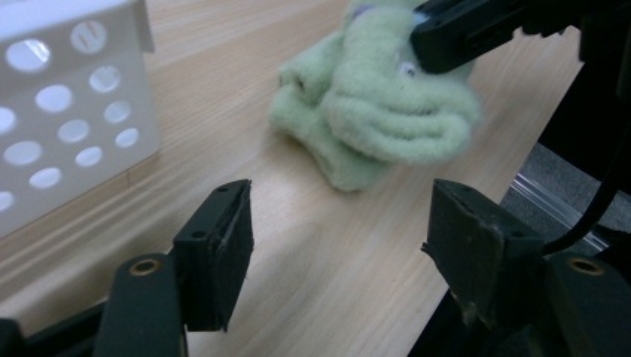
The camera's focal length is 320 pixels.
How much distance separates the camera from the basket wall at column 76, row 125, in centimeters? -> ~10.6 centimeters.
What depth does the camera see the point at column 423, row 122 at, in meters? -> ~0.135 meters.
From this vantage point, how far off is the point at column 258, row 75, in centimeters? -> ~19.7 centimeters.
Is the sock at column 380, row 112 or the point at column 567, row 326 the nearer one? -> The point at column 567, row 326.
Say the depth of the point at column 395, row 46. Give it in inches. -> ~5.2 inches.
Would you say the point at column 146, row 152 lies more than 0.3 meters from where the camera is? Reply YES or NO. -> NO.
